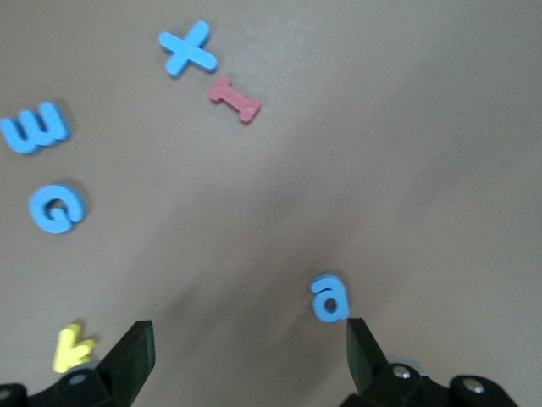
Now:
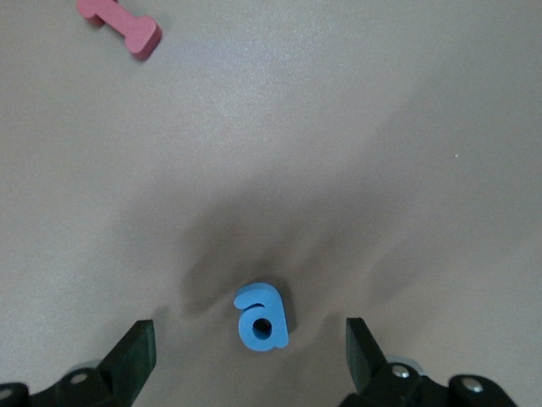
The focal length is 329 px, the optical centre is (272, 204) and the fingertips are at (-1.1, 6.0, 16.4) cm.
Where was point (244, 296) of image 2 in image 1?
[318, 283]
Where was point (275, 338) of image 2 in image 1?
[339, 313]
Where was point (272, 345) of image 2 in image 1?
[337, 317]
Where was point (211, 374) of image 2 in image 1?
[289, 339]
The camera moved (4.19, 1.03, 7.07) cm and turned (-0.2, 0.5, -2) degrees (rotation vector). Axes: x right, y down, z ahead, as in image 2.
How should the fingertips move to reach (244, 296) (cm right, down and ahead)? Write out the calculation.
In image 1: (318, 283)
Lens distortion: small
With the camera's turn undone = (318, 283) rotated by (0.2, -0.5, 2) degrees = (312, 283)
Shift in x = 312 − 244 = 68 px
Pixels from centre = 312 − 272 = 40 px
Depth = (focal length × move right − pixels from centre × move ahead) / shift = (329 × 4.19 − 40 × 7.07) / 68 = (1378.51 − 282.8) / 68 = 1095.71 / 68 = 16.1 cm
Right of the camera = (x − centre x) × depth / focal length = (244 − 272) × 16.1 / 329 = -1.4 cm
Down from the camera = (y − centre y) × depth / focal length = (296 − 204) × 16.1 / 329 = 4.5 cm
Offset = (right, down, depth) − fingertips = (-1.4, 4.5, 16.1) − (-1.1, 6.0, 16.4) = (-0.3, -1.5, -0.3) cm
If I closed now, would that point be between the fingertips? maybe
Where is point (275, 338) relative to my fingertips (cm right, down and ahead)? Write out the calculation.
In image 1: (339, 313)
Lens distortion: small
With the camera's turn undone = (339, 313) rotated by (0.2, -0.5, 2) degrees = (332, 314)
Shift in x = 332 − 275 = 57 px
Pixels from centre = 332 − 272 = 60 px
Depth = (focal length × move right − pixels from centre × move ahead) / shift = (329 × 4.19 − 60 × 7.07) / 57 = (1378.51 − 424.2) / 57 = 954.31 / 57 = 16.7 cm
Right of the camera = (x − centre x) × depth / focal length = (275 − 272) × 16.7 / 329 = 0.2 cm
Down from the camera = (y − centre y) × depth / focal length = (338 − 204) × 16.7 / 329 = 6.8 cm
Offset = (right, down, depth) − fingertips = (0.2, 6.8, 16.7) − (-1.1, 6.0, 16.4) = (1.3, 0.8, 0.3) cm
If I closed now, would that point be between the fingertips? yes
